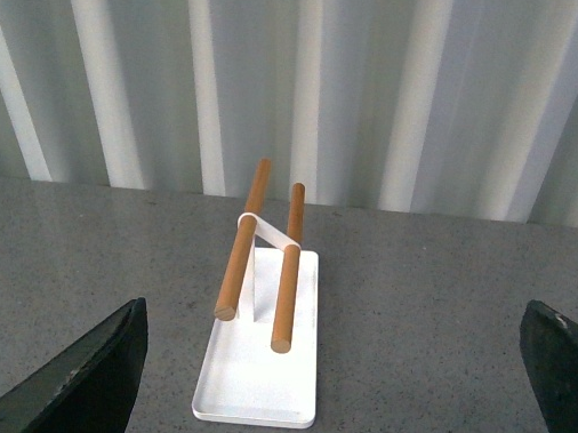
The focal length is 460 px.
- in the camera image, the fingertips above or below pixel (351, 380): above
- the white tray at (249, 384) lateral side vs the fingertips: left
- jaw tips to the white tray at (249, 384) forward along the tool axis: 21.2 cm
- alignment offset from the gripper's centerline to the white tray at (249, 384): 4.5 cm to the left; 27.0 cm down
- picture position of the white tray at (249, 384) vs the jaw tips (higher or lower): lower
